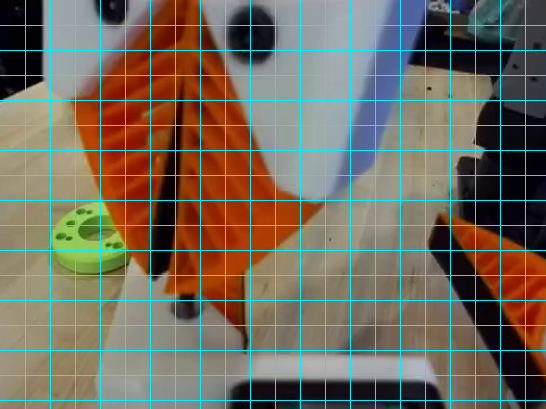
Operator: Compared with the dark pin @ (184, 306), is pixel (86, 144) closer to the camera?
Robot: Nope
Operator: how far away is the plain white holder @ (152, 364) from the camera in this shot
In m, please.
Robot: About 0.101 m
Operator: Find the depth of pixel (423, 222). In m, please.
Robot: About 0.473 m
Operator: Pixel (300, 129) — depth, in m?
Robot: About 0.091 m
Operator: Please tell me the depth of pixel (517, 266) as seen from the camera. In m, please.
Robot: About 0.173 m
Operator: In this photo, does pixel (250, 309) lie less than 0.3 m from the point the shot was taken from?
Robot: Nope
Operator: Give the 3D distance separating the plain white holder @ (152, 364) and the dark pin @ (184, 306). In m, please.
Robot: About 0.017 m
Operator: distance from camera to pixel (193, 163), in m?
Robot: About 0.118 m
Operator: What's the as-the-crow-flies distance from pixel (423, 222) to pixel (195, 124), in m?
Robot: About 0.407 m
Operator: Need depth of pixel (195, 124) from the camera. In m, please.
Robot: About 0.113 m
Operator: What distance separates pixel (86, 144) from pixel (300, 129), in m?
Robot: About 0.081 m
